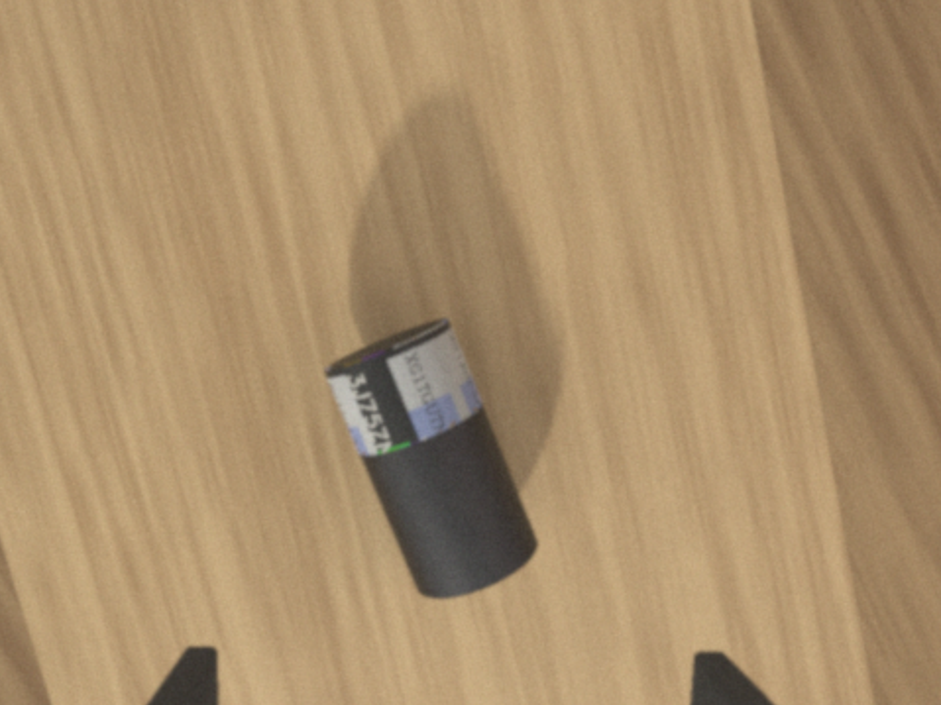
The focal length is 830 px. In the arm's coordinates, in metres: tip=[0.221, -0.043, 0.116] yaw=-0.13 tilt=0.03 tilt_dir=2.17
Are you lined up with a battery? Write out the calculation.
Battery: pixel (433, 460)
Going straight down, the gripper lands at: (439, 537)
Offset right in the picture ~ -0.001 m
Offset up in the picture ~ 0.019 m
Picture right, in the arm's axes = (cos(yaw), sin(yaw)) = (cos(-0.13), sin(-0.13)) = (0.992, -0.130)
Picture up, in the arm's axes = (-sin(yaw), cos(yaw)) = (0.130, 0.992)
Move = offset right * picture right + offset up * picture up = -0.001 * (0.992, -0.130) + 0.019 * (0.130, 0.992) = (0.001, 0.019) m
New position = tip + move = (0.221, -0.043) + (0.001, 0.019) = (0.222, -0.024) m
Length of the move = sqrt(0.001**2 + 0.019**2) = 0.019 m
Lined up (within 0.02 m)? 0.019 < 0.02, so yes
